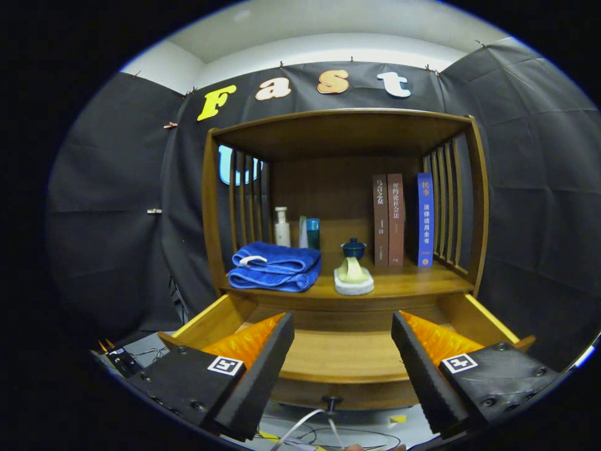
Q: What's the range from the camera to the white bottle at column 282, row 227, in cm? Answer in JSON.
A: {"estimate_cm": 60.3}
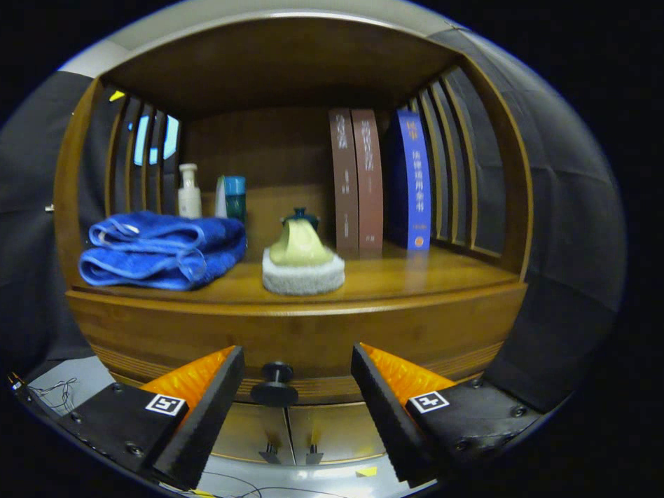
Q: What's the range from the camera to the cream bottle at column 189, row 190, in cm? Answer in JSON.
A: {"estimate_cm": 34.9}
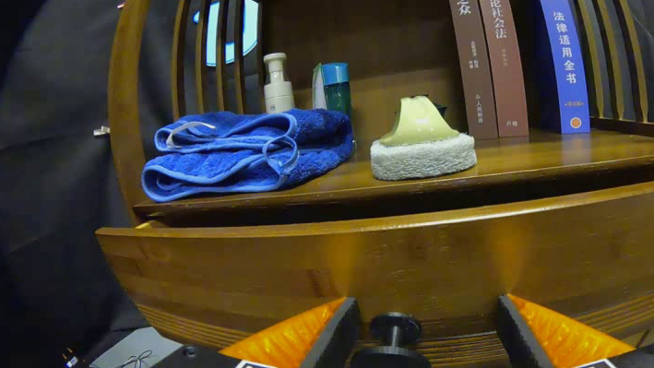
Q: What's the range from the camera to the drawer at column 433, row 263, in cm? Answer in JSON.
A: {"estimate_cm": 12.6}
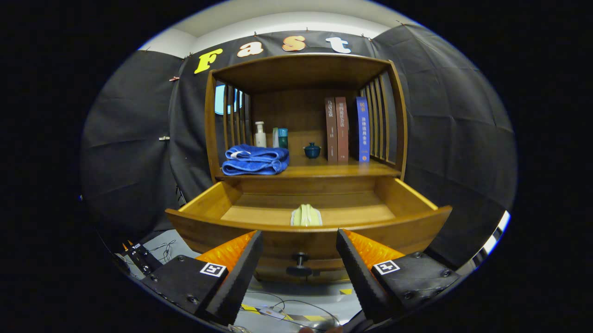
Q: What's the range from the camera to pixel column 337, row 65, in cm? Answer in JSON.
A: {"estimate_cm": 35.2}
